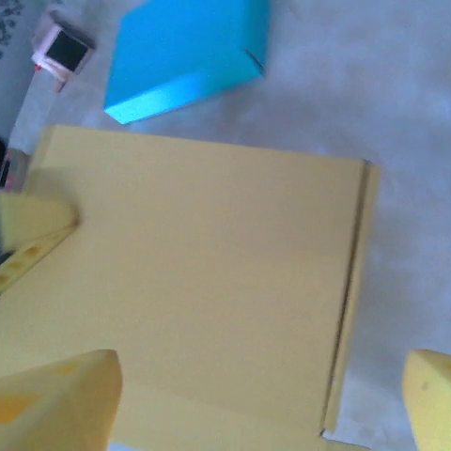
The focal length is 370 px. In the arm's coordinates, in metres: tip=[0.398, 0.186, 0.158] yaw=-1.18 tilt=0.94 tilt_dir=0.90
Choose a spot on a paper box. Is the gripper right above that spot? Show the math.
Paper box: at (209, 265)
Where the gripper would land: (406, 361)
Gap right in the image ~ -0.065 m
Gap up in the image ~ 0.046 m
Image right, in the arm's axes = (cos(yaw), sin(yaw)) = (cos(-1.18), sin(-1.18)) = (0.381, -0.925)
Image up, in the arm's axes = (-sin(yaw), cos(yaw)) = (0.925, 0.381)
Move = gap right * image right + gap up * image up = -0.065 * (0.381, -0.925) + 0.046 * (0.925, 0.381) = (0.018, 0.078) m
New position = tip + move = (0.398, 0.186) + (0.018, 0.078) = (0.416, 0.264) m
Length of the move = sqrt(0.018**2 + 0.078**2) = 0.080 m
Lined up (within 0.02 m)? 0.080 >= 0.02, so no
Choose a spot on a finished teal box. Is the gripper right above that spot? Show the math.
Finished teal box: at (183, 51)
Where the gripper would land: (406, 361)
Gap right in the image ~ -0.158 m
Gap up in the image ~ 0.281 m
Image right, in the arm's axes = (cos(yaw), sin(yaw)) = (cos(-1.18), sin(-1.18)) = (0.381, -0.925)
Image up, in the arm's axes = (-sin(yaw), cos(yaw)) = (0.925, 0.381)
Move = gap right * image right + gap up * image up = -0.158 * (0.381, -0.925) + 0.281 * (0.925, 0.381) = (0.200, 0.253) m
New position = tip + move = (0.398, 0.186) + (0.200, 0.253) = (0.598, 0.439) m
Length of the move = sqrt(0.200**2 + 0.253**2) = 0.323 m
Lined up (within 0.02 m)? 0.323 >= 0.02, so no
